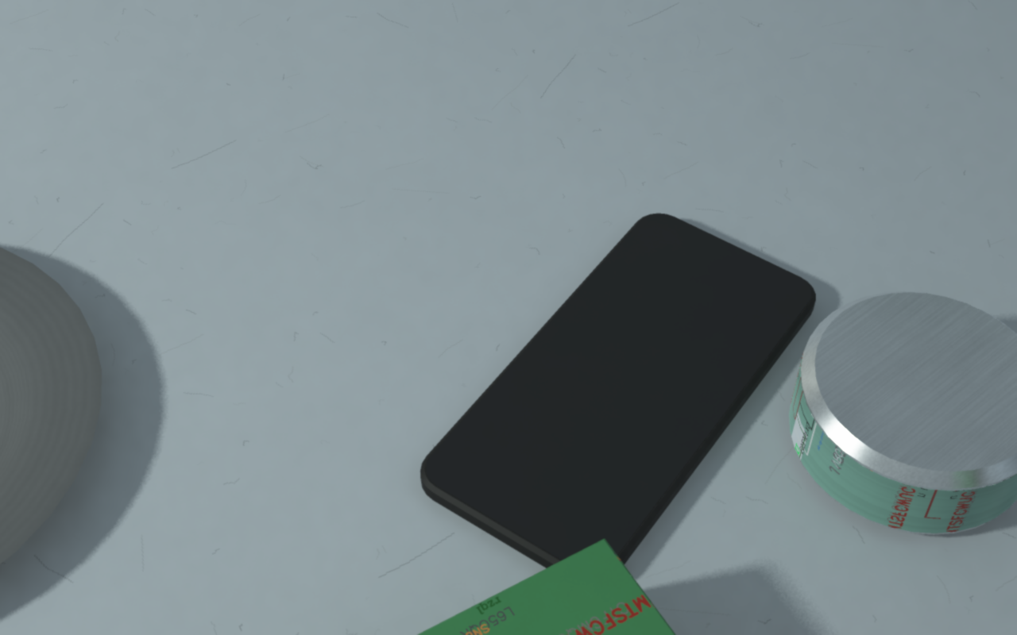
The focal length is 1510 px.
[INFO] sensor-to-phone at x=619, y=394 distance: 53.5 cm
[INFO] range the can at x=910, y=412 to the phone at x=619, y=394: 10.1 cm
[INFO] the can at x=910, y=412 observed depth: 49.7 cm
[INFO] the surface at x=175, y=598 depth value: 48.8 cm
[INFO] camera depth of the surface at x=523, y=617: 44.4 cm
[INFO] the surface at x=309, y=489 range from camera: 51.7 cm
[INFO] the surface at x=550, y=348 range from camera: 54.8 cm
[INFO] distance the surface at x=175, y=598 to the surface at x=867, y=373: 24.1 cm
